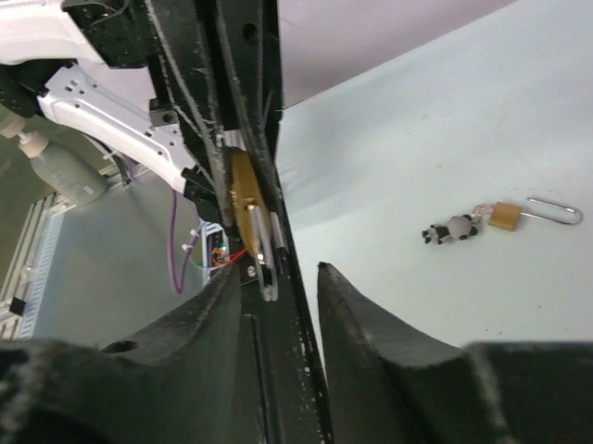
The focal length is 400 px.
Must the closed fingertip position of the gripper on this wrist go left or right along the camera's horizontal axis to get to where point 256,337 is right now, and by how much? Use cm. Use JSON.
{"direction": "left", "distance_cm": 4.3}

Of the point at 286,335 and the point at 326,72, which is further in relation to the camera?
the point at 326,72

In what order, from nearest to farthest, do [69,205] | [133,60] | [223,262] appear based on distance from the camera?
[133,60] < [223,262] < [69,205]

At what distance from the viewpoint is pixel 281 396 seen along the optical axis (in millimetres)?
435

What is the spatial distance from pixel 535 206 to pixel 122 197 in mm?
698

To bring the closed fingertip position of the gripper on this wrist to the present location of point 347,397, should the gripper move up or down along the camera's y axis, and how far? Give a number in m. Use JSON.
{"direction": "down", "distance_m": 0.020}

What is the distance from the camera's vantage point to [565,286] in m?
0.396

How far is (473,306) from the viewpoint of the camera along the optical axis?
41.8cm

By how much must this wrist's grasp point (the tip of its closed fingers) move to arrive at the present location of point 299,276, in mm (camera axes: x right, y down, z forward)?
(10, 53, 372)

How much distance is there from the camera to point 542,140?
0.500 m

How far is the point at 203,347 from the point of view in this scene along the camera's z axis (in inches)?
3.02

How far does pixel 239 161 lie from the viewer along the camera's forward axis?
6.72 inches

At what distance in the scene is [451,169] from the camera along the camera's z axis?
524mm

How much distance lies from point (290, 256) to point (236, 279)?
0.417 metres

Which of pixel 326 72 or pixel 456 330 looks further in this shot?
pixel 326 72

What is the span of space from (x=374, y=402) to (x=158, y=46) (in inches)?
7.14

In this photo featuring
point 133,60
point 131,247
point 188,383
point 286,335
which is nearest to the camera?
point 188,383

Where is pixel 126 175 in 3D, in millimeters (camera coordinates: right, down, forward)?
(-349, -96, 802)

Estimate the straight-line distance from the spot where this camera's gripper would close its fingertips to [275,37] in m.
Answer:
0.127

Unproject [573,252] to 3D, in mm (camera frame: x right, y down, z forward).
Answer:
(279, 31, 412)

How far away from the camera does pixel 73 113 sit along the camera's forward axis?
45.1cm

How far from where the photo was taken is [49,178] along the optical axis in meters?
0.744

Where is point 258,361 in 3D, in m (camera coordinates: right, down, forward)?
(-0.046, 0.165, 0.468)

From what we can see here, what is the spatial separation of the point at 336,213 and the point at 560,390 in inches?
20.67

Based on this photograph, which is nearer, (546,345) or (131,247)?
(546,345)

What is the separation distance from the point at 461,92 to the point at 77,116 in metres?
0.524

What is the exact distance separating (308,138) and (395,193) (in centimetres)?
20.2
